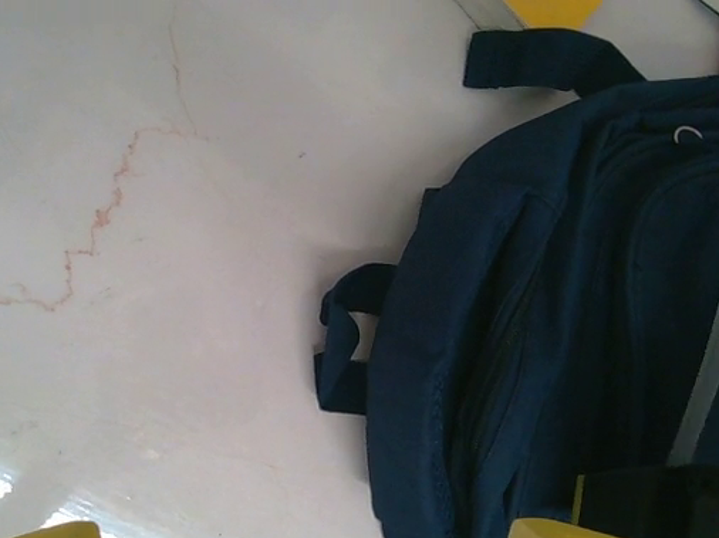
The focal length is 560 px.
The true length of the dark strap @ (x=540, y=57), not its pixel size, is 77 millimeters.
